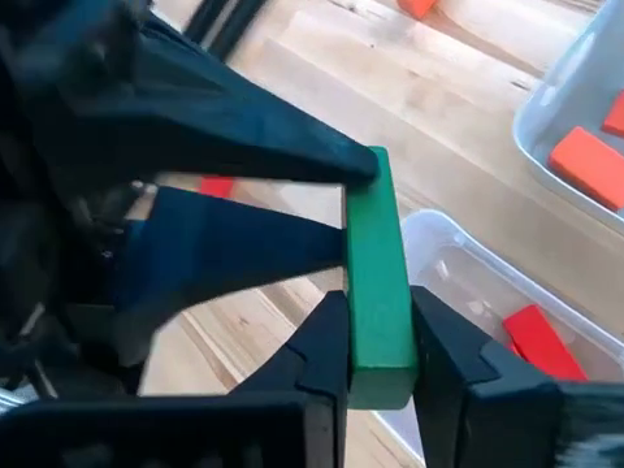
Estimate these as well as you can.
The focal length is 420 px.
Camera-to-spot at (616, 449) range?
35 mm
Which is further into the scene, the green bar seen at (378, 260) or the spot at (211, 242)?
The spot at (211, 242)
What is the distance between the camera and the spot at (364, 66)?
428 mm
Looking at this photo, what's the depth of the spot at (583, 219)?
313 mm
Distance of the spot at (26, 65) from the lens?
86 mm
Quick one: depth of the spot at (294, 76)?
469 mm
